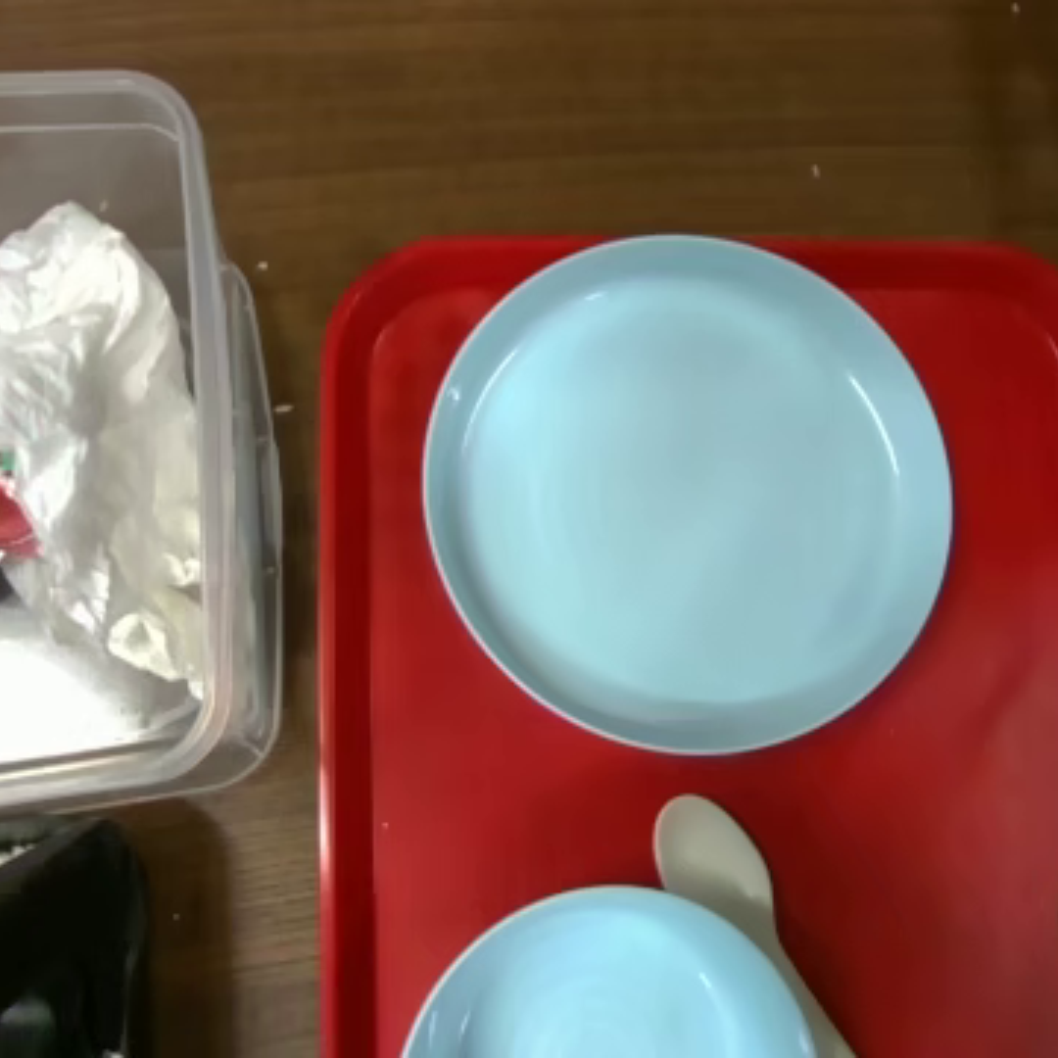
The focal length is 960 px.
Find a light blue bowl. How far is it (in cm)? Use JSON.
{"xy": [583, 985], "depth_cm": 29.6}
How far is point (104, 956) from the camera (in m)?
0.088
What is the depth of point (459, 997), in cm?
28.8
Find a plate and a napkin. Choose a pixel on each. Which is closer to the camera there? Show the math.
Plate: at (686, 483), depth: about 34.7 cm
Napkin: at (80, 383), depth: about 26.1 cm
Depths: 26.1 < 34.7
Closer: napkin
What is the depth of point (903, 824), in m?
0.331
